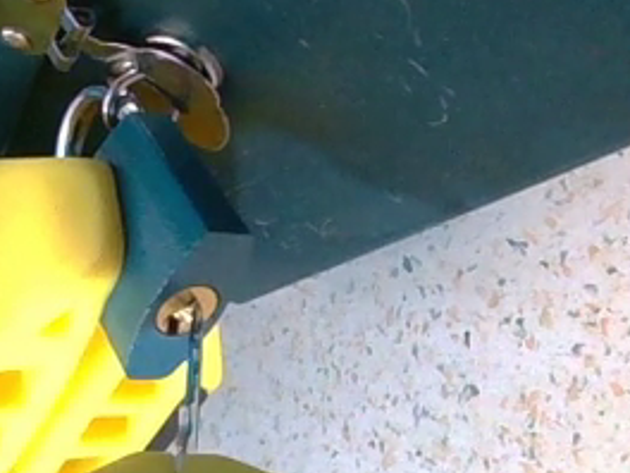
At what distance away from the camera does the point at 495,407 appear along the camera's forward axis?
21.4cm

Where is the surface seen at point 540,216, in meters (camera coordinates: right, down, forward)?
(0.047, -0.005, 0.206)

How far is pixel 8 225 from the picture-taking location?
0.115 m

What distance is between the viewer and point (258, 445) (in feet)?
1.018

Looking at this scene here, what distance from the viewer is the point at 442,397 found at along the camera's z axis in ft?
0.755

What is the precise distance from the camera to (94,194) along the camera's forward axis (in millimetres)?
118

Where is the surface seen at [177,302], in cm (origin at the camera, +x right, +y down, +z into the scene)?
(-1.7, 0.8, 11.5)

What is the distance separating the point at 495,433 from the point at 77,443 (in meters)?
0.106

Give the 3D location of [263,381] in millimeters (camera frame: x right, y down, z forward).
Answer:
(-17, 47, 311)

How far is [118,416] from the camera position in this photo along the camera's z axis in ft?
0.455

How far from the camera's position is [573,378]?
19.5 cm

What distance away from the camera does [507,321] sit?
0.213 meters

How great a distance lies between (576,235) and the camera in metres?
0.197

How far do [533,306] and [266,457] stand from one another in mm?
129

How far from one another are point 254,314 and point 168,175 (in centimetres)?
21.1

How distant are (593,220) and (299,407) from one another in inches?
4.92
